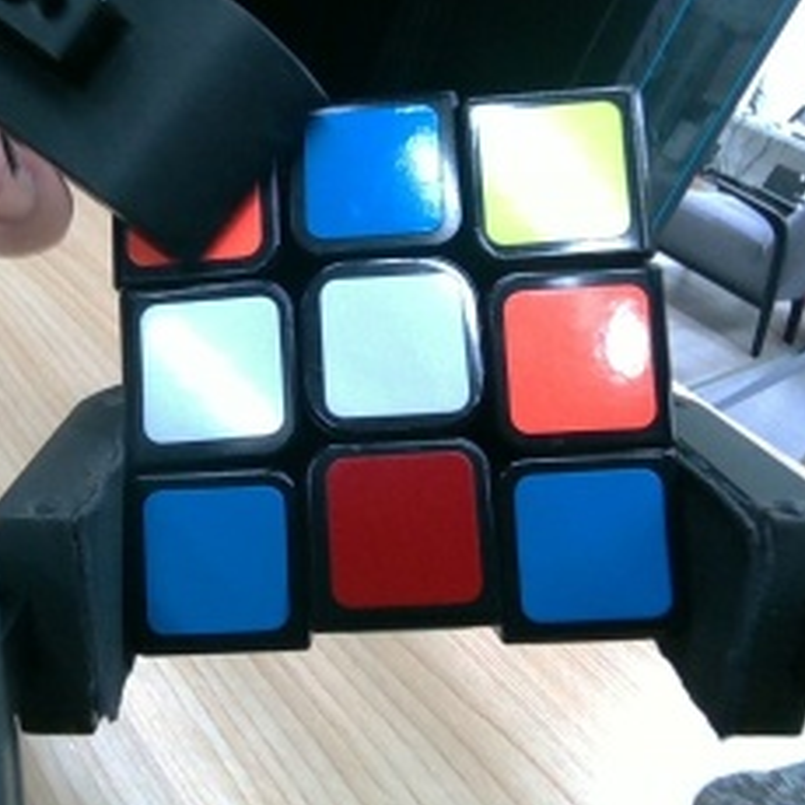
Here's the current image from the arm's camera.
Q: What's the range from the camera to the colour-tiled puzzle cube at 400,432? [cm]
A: 7.9 centimeters
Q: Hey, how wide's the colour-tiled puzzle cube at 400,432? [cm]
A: 5.6 centimeters
